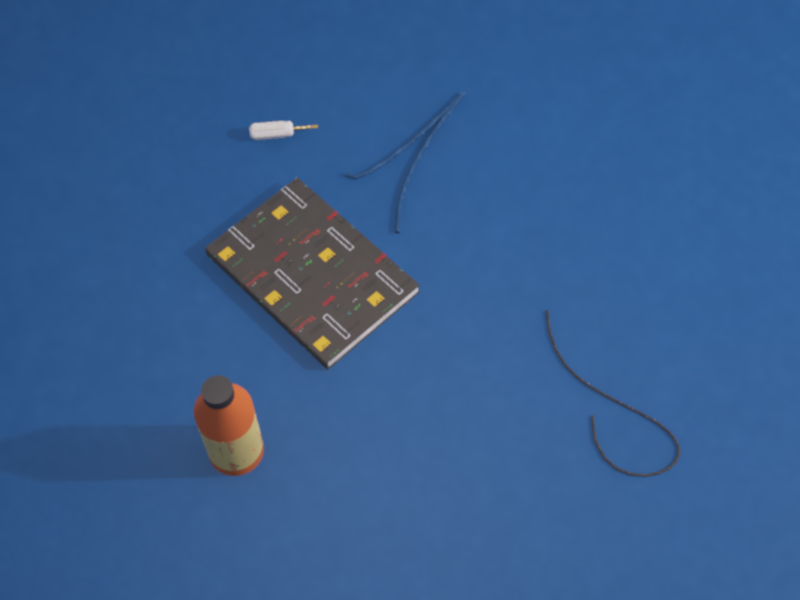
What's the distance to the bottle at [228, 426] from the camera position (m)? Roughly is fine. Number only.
1.2
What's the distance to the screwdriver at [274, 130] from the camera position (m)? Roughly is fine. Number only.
1.5
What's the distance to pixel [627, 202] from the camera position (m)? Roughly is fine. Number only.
1.4
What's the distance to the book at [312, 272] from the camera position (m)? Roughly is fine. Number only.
1.4
